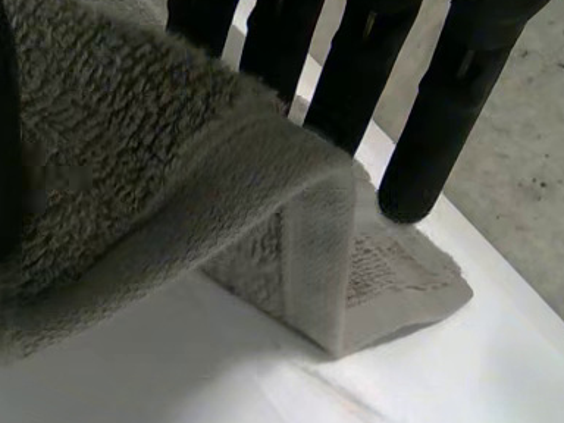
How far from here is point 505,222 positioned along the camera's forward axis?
65.5 cm

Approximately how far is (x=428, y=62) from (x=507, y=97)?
93 mm

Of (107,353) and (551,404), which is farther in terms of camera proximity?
(551,404)

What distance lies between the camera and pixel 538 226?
2.104 feet

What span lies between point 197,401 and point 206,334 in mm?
26

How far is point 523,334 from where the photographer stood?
442 millimetres

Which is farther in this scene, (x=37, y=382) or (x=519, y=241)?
(x=519, y=241)

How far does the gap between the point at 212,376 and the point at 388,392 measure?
0.089 meters

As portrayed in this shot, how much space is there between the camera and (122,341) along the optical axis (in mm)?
140

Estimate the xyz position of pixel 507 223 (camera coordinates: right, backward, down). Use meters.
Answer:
(0.238, -0.654, 0.015)

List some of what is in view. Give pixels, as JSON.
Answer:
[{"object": "grey terry-cloth towel", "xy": [137, 128]}]

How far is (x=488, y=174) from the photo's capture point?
66.0 cm

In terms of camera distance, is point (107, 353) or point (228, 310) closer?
point (107, 353)

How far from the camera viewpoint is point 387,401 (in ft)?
0.697

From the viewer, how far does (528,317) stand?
19.69 inches

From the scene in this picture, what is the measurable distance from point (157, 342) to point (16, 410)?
0.046m

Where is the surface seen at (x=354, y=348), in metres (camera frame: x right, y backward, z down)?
(0.027, -0.221, 0.052)

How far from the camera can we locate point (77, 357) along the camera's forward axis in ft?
0.417
